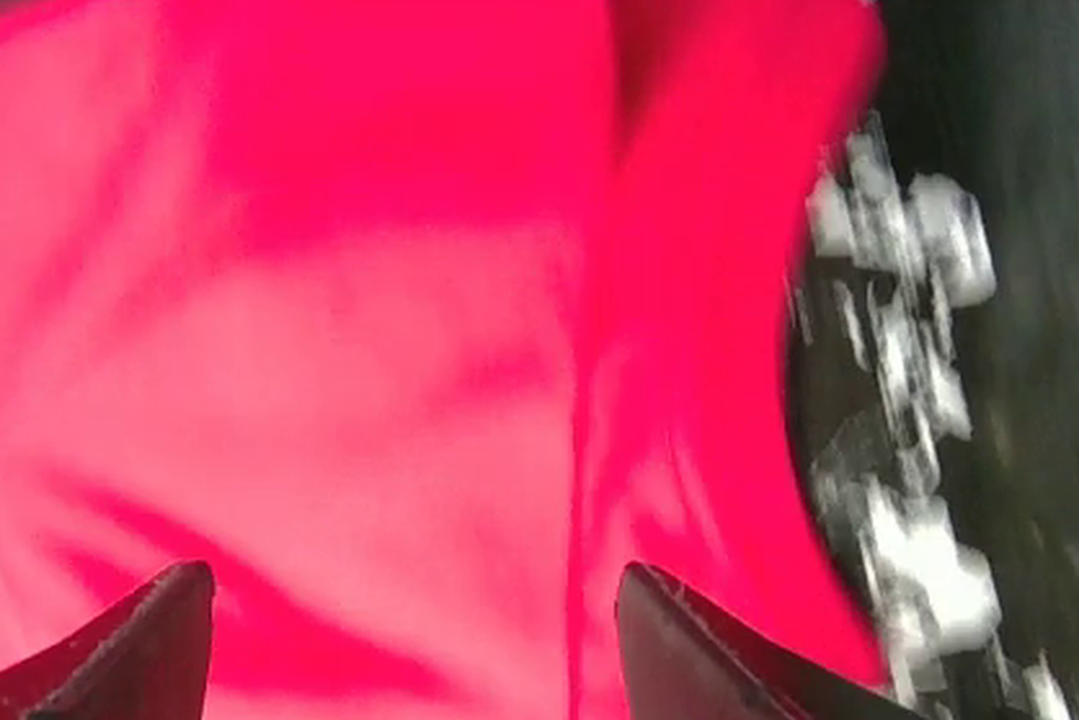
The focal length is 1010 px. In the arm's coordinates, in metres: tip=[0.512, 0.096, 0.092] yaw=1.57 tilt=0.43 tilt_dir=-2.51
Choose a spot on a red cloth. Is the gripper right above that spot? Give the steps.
Red cloth: pixel (336, 259)
Going straight down, the gripper lands at: (510, 363)
Error right in the image ~ -0.037 m
Error up in the image ~ 0.020 m
Image right, in the arm's axes = (cos(yaw), sin(yaw)) = (cos(1.57), sin(1.57)) = (0.001, 1.000)
Image up, in the arm's axes = (-sin(yaw), cos(yaw)) = (-1.000, 0.001)
Move = error right * image right + error up * image up = -0.037 * (0.001, 1.000) + 0.020 * (-1.000, 0.001) = (-0.020, -0.037) m
Target = tip + move = (0.512, 0.096) + (-0.020, -0.037) = (0.492, 0.059) m
Length of the move = sqrt((-0.020)**2 + (-0.037)**2) = 0.042 m
Lined up (within 0.02 m)? 0.042 >= 0.02, so no
